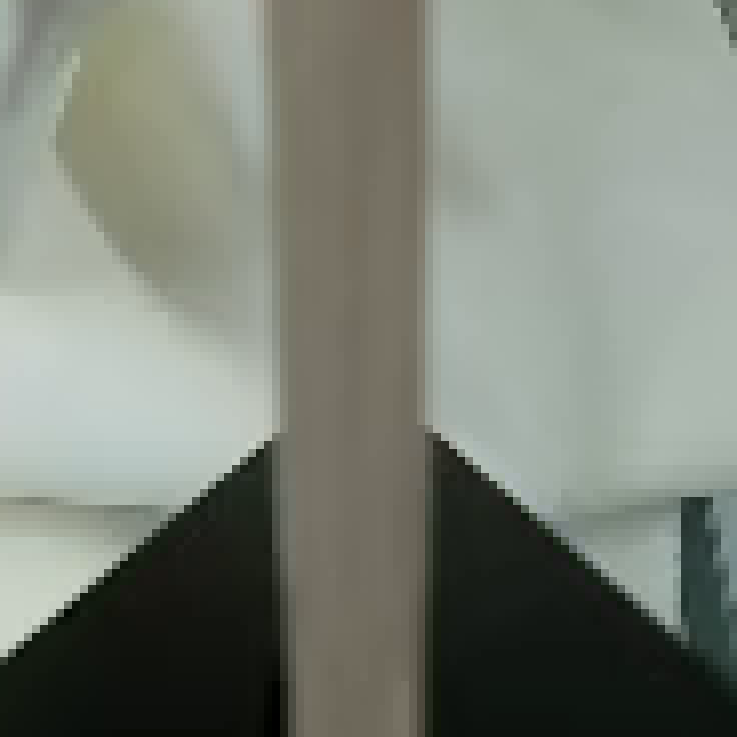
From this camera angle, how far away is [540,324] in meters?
0.302

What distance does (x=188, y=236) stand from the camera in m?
0.280

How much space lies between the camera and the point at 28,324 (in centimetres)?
26.9

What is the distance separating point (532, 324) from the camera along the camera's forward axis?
0.989 feet

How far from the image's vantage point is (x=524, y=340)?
30.1 cm

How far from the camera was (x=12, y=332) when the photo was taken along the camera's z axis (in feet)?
0.879

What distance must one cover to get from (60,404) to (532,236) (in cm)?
8.1

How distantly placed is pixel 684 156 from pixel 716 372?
0.118 ft

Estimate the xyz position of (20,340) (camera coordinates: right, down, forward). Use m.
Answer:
(-0.049, -0.004, 0.268)

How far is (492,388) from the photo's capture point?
0.298 metres

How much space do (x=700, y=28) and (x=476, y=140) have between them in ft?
0.165

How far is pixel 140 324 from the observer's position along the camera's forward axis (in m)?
0.276

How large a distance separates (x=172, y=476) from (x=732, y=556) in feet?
0.350

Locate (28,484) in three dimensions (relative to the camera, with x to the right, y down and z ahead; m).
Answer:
(-0.047, 0.016, 0.266)

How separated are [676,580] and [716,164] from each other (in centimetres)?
6.9

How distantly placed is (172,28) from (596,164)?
7.4cm

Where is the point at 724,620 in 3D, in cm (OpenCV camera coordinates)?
(5.9, 4.2, 32.9)

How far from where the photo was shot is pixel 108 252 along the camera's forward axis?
275 millimetres
